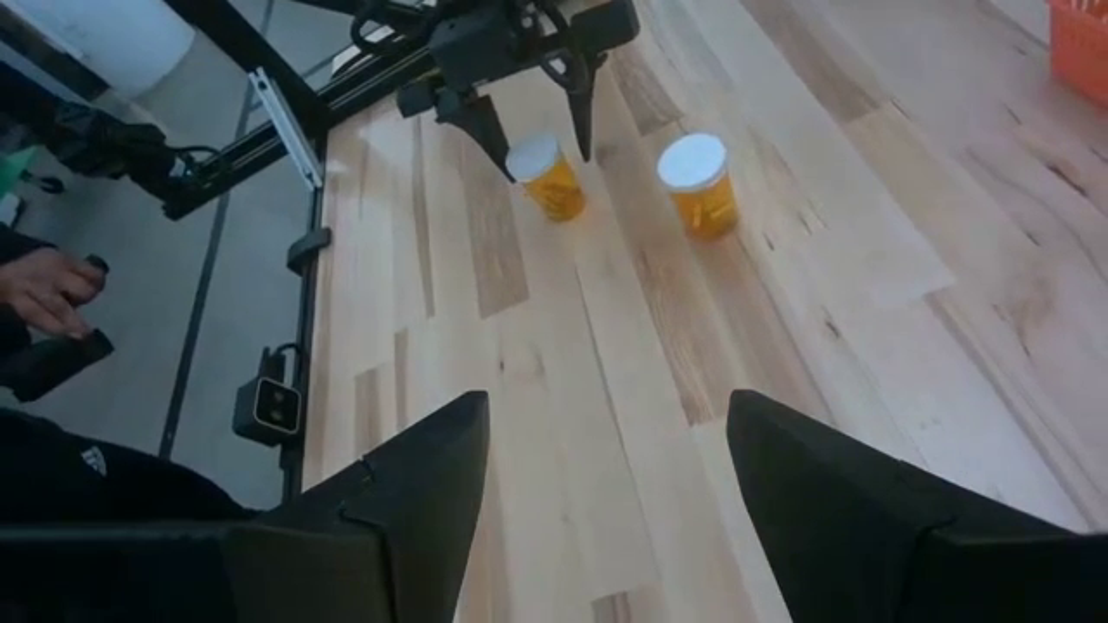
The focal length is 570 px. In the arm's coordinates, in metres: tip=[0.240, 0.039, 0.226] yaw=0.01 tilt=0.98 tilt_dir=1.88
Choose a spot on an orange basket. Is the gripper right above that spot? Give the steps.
Orange basket: pixel (1070, 59)
Spot straight below the gripper: (759, 571)
Offset right in the picture ≈ 0.232 m
Offset up in the picture ≈ 0.267 m
Picture right, in the arm's axes = (cos(yaw), sin(yaw)) = (cos(0.01), sin(0.01)) = (1.000, 0.010)
Picture up, in the arm's axes = (-sin(yaw), cos(yaw)) = (-0.010, 1.000)
Move = offset right × picture right + offset up × picture up = 0.232 × (1.000, 0.010) + 0.267 × (-0.010, 1.000) = (0.229, 0.269) m
Target = tip + move = (0.240, 0.039) + (0.229, 0.269) = (0.469, 0.308) m
Length of the move = √(0.229² + 0.269²) = 0.353 m
Lined up (within 0.02 m)? 0.353 ≥ 0.02, so no
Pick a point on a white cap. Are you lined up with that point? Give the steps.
White cap: pixel (695, 158)
Spot straight below the gripper: (759, 571)
Offset right in the picture ≈ 0.010 m (measured parallel to the ground, though from here the point appears left of the landing spot)
Offset up in the picture ≈ 0.239 m
Picture right, in the arm's axes = (cos(yaw), sin(yaw)) = (cos(0.01), sin(0.01)) = (1.000, 0.010)
Picture up, in the arm's axes = (-sin(yaw), cos(yaw)) = (-0.010, 1.000)
Move = offset right × picture right + offset up × picture up = 0.010 × (1.000, 0.010) + 0.239 × (-0.010, 1.000) = (0.008, 0.239) m
Target = tip + move = (0.240, 0.039) + (0.008, 0.239) = (0.248, 0.278) m
Length of the move = √(0.008² + 0.239²) = 0.239 m
Lined up (within 0.02 m)? 0.239 ≥ 0.02, so no
